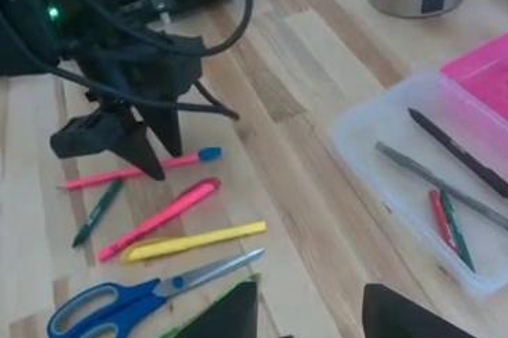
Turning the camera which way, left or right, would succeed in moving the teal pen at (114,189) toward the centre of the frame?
left
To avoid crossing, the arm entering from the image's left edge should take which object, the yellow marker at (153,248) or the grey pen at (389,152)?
the yellow marker
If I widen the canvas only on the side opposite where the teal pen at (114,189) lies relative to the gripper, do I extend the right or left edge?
right
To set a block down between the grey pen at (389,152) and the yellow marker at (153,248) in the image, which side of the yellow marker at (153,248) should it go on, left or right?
right
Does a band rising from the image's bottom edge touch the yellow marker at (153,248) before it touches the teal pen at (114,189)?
yes
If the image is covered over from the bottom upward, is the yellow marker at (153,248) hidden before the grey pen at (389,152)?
yes
